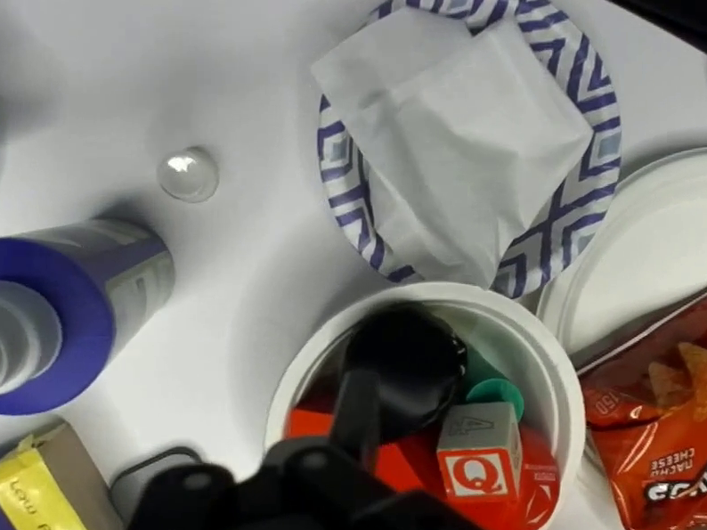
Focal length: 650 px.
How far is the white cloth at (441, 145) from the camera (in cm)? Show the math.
Physical size ≈ 10.0 cm
Endpoints: (370, 197), (546, 70)
Size in the image = √((546 − 370)² + (197 − 70)²) = 217 px
Distance from the camera = focal length × physical size ÷ size in the image = 650 × 10.0 ÷ 217 = 30.0 cm
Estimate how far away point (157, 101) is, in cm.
29.8
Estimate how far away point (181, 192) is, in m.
0.29
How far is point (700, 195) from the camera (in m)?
0.37
